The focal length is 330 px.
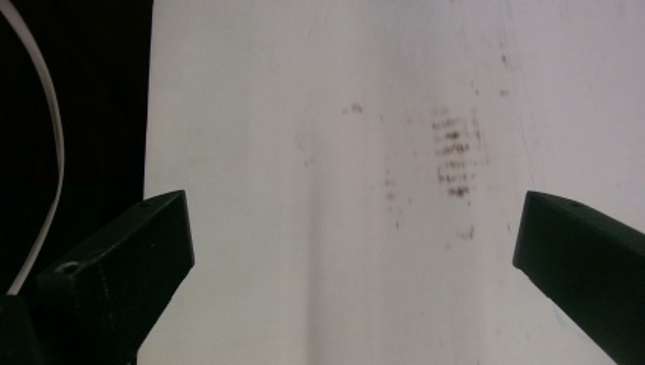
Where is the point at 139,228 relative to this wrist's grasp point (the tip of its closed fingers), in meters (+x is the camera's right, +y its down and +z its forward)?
(-0.048, 0.003, -0.042)

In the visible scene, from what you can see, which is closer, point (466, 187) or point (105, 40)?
point (466, 187)

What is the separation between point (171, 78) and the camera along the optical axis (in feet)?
0.855

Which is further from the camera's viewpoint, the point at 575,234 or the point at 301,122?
the point at 301,122

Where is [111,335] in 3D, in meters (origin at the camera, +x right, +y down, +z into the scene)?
(-0.039, 0.029, 0.062)

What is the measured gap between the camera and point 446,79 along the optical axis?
0.274 metres

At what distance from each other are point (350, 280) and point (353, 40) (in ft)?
0.634

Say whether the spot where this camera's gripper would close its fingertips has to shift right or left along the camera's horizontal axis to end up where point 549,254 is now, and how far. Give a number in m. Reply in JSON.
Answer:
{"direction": "right", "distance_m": 0.049}

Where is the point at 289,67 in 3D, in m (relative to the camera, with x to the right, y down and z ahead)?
(-0.026, -0.093, 0.268)

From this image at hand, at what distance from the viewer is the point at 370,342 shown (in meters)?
0.233

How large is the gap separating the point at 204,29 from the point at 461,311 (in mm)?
297

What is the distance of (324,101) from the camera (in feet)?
0.867

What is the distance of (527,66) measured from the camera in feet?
0.925

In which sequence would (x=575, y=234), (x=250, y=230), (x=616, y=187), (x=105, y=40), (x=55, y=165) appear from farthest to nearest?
(x=105, y=40) > (x=55, y=165) > (x=616, y=187) > (x=250, y=230) > (x=575, y=234)

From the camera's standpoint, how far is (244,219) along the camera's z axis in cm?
24.4

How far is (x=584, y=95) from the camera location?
0.280 metres

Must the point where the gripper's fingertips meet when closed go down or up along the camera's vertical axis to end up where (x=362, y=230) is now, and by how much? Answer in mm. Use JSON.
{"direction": "down", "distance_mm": 30}

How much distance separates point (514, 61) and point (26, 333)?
0.337 meters

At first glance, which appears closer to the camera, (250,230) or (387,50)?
(250,230)

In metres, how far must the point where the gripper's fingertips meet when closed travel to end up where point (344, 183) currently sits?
0.141

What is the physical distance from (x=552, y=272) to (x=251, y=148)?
211mm

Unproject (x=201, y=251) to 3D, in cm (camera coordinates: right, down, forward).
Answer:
(-8.7, 5.0, 23.8)

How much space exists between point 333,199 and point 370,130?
0.063 m

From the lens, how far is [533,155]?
26.7 centimetres

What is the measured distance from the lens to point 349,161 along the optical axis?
257 mm

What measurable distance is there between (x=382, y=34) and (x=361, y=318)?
228 mm

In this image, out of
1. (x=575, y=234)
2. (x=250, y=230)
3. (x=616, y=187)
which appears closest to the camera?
(x=575, y=234)
